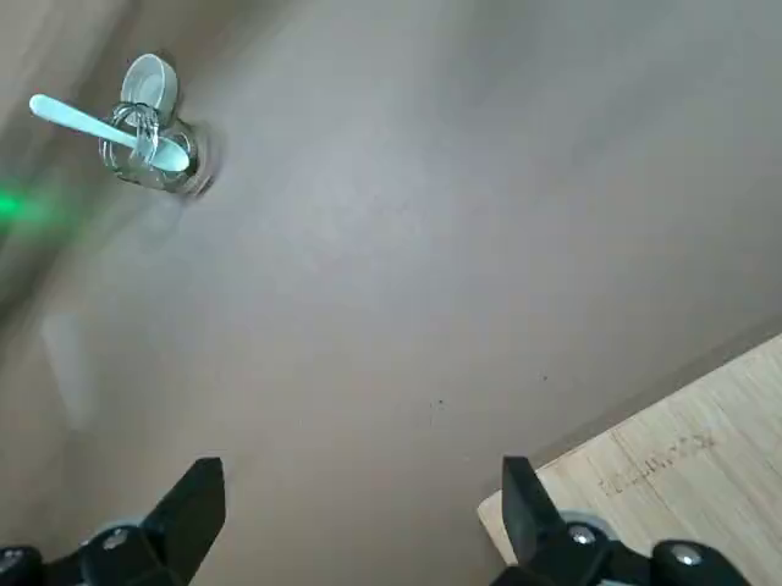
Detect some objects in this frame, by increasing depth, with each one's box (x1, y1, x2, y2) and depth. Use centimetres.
- light wooden board: [478, 336, 782, 585]; 25.7 cm
- clear glass jar: [99, 103, 213, 199]; 48.3 cm
- light blue spoon: [29, 94, 189, 172]; 50.1 cm
- white jar lid: [121, 54, 178, 125]; 55.6 cm

